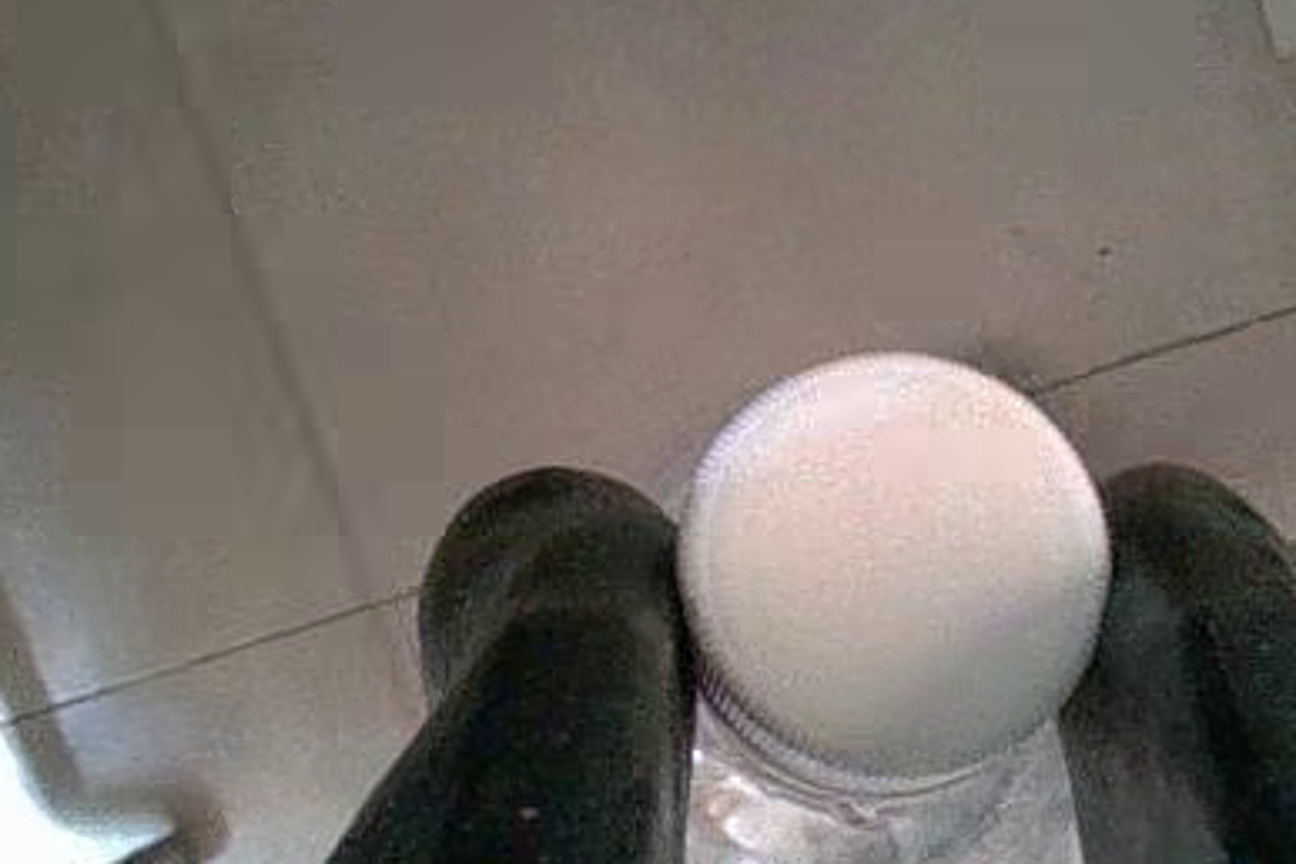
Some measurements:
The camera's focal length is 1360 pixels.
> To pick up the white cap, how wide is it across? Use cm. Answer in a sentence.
The estimated width of the white cap is 2.7 centimeters.
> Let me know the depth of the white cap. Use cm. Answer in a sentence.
By my estimate, the white cap is 8.6 centimeters from the camera.
